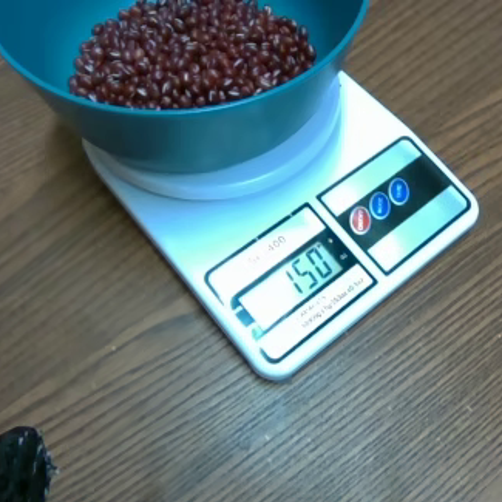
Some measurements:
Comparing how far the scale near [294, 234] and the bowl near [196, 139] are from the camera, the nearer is the bowl.
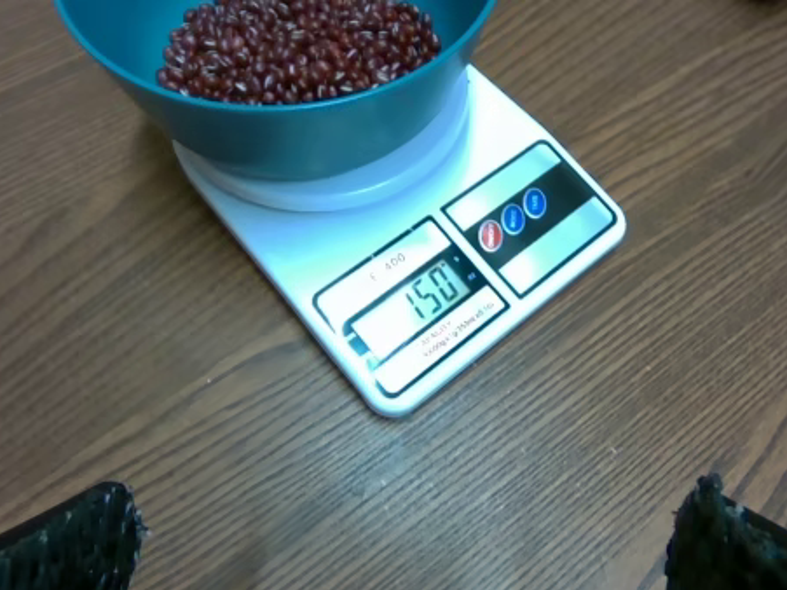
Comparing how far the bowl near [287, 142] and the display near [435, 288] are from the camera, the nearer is the bowl.
